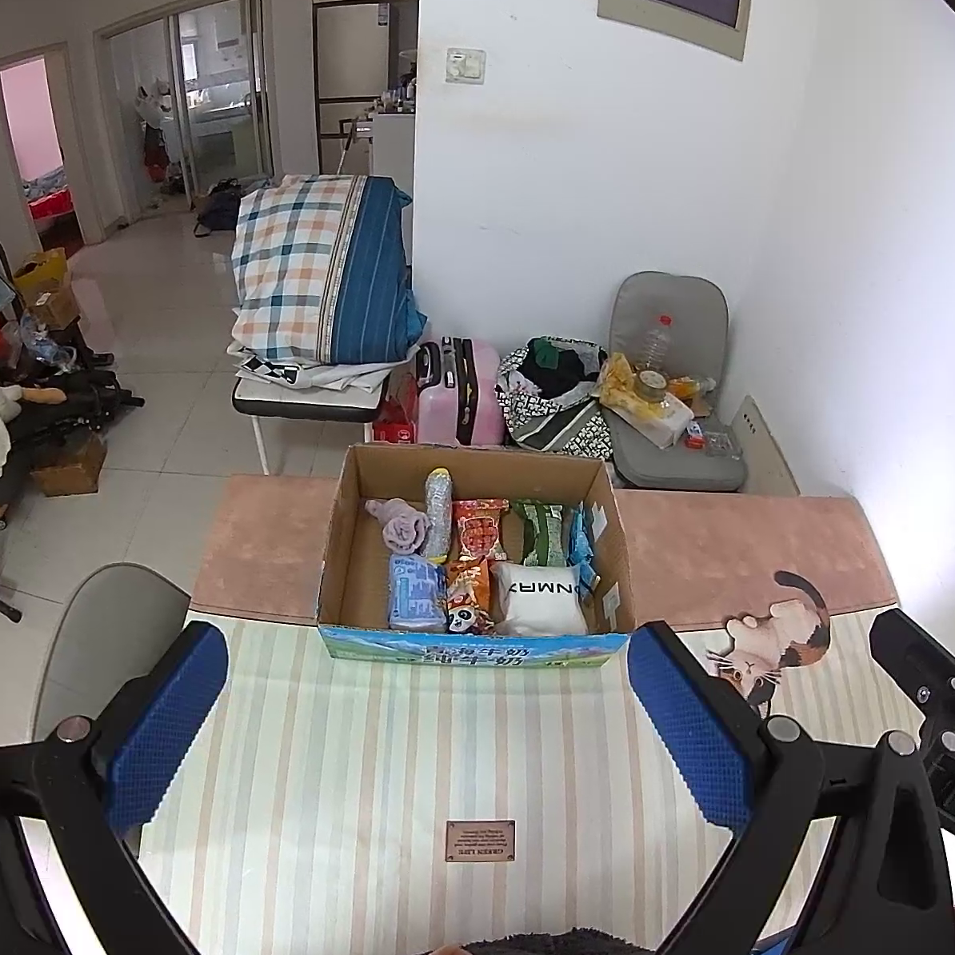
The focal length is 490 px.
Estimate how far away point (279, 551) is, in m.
0.644
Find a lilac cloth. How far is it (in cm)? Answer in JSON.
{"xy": [402, 525], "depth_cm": 58.7}
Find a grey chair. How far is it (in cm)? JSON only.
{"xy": [677, 302], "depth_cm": 117.5}
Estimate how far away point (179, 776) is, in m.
0.435
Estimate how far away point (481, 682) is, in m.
0.536
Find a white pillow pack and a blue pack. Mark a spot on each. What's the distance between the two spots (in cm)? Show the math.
White pillow pack: at (540, 597), depth ≈ 53.4 cm
Blue pack: at (414, 593), depth ≈ 55.6 cm
Offset across the image ≈ 14.2 cm
Depth offset = 55.6 − 53.4 = 2.2 cm
Straight-line distance = √(offset across the image² + depth offset²) = √(14.2² + 2.2²) = 14.4 cm
